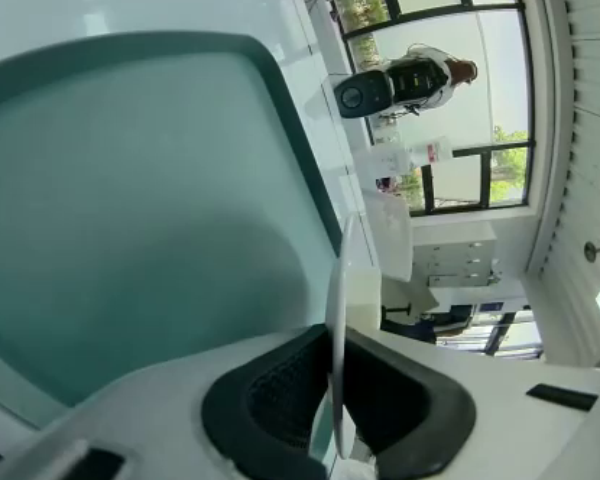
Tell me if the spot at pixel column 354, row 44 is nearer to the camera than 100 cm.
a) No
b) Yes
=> a) No
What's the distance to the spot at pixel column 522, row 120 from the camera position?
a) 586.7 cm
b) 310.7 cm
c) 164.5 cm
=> c) 164.5 cm
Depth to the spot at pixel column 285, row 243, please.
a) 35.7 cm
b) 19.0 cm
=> b) 19.0 cm
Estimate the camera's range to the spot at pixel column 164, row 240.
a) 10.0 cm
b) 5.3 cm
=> a) 10.0 cm
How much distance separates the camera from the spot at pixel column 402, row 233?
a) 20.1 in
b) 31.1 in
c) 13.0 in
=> b) 31.1 in
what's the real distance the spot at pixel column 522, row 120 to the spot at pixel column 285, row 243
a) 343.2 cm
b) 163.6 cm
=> a) 343.2 cm
